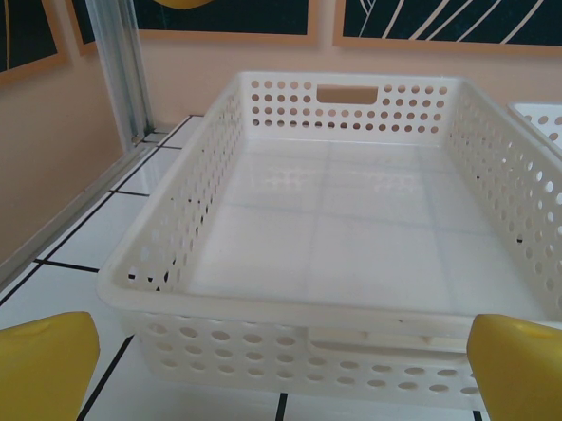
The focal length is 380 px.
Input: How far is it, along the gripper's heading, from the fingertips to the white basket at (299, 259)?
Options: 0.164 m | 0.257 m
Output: 0.164 m
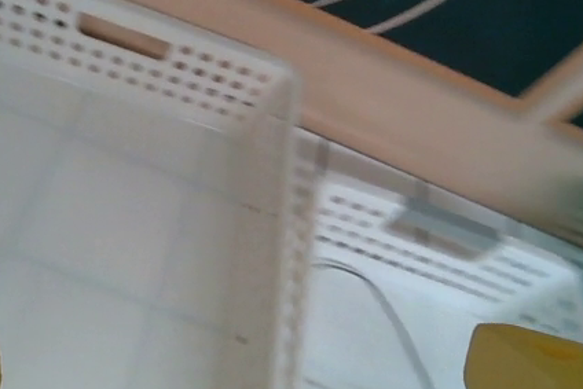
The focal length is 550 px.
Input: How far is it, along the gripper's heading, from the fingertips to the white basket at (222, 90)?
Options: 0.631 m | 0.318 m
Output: 0.318 m
